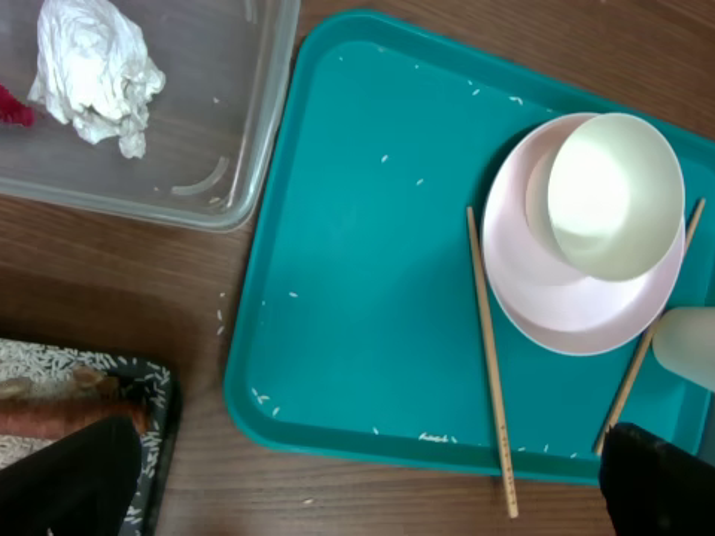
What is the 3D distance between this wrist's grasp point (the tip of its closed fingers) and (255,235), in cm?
23.6

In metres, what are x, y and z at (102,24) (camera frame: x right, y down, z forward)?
(-0.137, -0.130, 0.262)

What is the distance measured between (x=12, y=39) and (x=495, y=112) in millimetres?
316

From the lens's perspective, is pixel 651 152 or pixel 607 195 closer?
pixel 651 152

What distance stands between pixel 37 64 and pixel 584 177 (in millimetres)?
371

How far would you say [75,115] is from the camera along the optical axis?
26.8 centimetres

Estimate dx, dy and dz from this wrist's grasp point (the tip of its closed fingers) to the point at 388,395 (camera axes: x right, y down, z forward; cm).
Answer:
(2.1, 6.0, 26.3)

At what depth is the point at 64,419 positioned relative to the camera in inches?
11.62

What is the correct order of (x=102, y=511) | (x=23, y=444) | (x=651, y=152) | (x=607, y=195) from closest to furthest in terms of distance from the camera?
1. (x=102, y=511)
2. (x=23, y=444)
3. (x=651, y=152)
4. (x=607, y=195)

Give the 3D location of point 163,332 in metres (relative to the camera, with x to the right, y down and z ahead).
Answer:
(-0.127, 0.043, 0.320)

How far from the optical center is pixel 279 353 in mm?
336

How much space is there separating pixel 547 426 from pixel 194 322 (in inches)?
11.40

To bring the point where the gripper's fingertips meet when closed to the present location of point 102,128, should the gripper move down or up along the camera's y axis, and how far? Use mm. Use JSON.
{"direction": "up", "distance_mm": 112}

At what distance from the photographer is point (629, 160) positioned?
363 millimetres

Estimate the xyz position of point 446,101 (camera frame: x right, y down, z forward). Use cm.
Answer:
(6.5, -12.2, 35.3)

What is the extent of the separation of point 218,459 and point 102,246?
6.35 inches

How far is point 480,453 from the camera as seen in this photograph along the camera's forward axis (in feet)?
1.230

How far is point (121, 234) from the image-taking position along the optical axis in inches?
12.22

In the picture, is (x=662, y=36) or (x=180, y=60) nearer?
(x=180, y=60)

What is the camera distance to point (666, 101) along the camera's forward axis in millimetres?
403

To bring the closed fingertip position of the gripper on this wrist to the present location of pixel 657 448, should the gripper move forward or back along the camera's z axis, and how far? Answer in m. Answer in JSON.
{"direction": "back", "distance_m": 0.018}

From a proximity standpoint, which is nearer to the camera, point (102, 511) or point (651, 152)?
point (102, 511)

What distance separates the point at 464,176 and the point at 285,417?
21.8 cm

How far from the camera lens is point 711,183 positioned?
41.8 centimetres

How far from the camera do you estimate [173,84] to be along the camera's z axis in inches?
12.13

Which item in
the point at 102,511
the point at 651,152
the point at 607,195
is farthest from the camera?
the point at 607,195

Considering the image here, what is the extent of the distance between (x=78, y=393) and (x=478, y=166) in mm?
313
